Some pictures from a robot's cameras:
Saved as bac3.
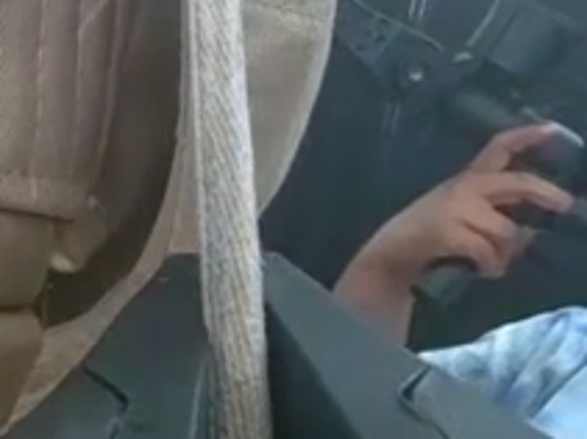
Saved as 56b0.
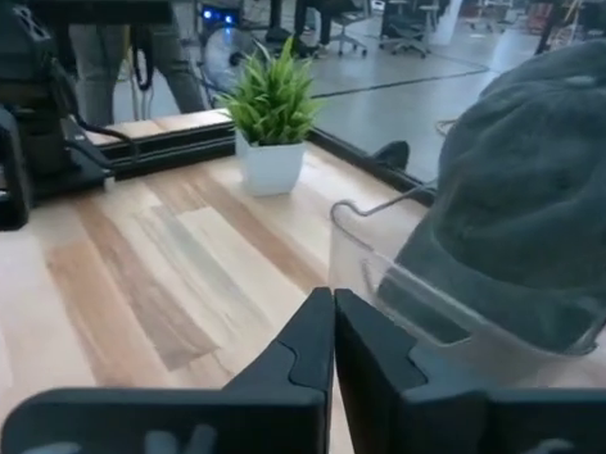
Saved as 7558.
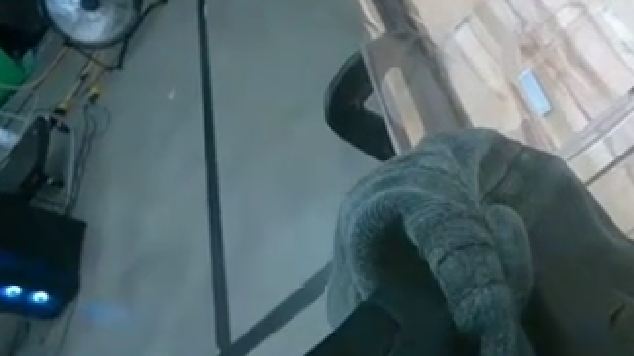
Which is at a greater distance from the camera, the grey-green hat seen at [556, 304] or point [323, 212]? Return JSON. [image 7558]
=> {"estimate": "point [323, 212]"}
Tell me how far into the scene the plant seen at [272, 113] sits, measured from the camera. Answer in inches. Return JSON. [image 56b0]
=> {"estimate_in": 17.0}
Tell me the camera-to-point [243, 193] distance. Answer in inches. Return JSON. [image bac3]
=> {"estimate_in": 3.7}
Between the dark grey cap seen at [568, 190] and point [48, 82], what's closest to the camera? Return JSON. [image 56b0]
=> {"estimate": "dark grey cap seen at [568, 190]"}
